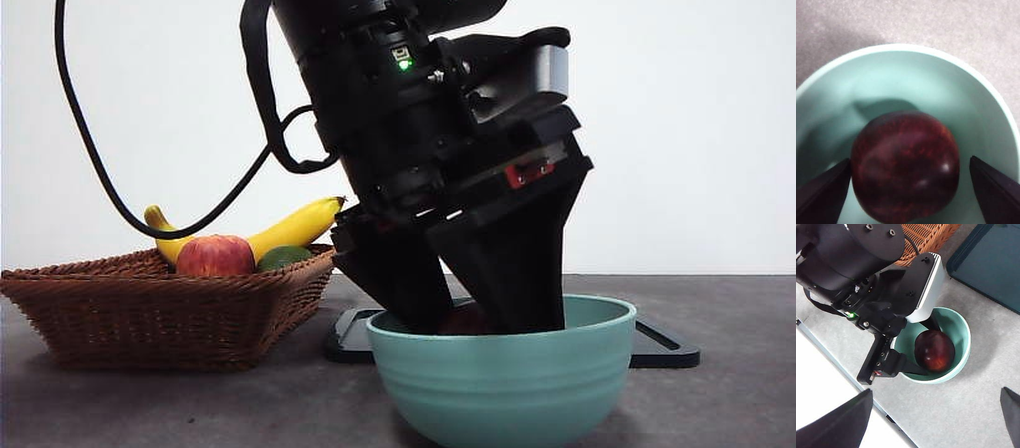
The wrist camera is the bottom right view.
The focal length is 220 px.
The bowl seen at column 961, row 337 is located 23 cm from the end effector's fingertips.
